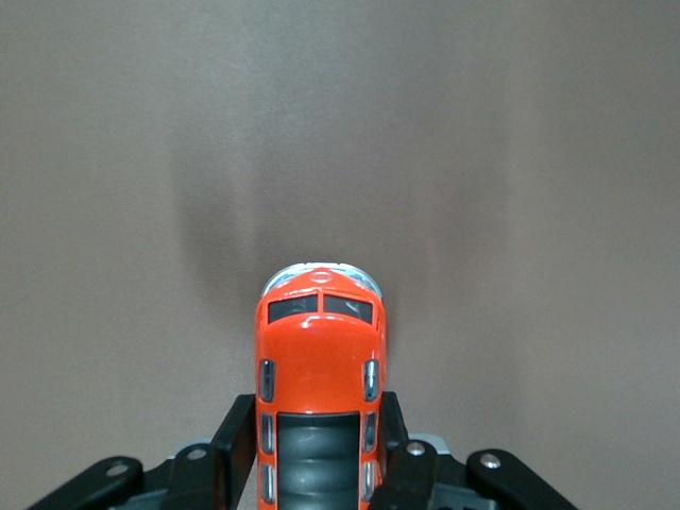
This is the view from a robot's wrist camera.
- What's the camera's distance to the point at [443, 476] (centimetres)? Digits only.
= 11.0
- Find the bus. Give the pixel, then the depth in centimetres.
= [320, 372], 13.4 cm
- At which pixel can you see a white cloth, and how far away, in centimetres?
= No white cloth in this image
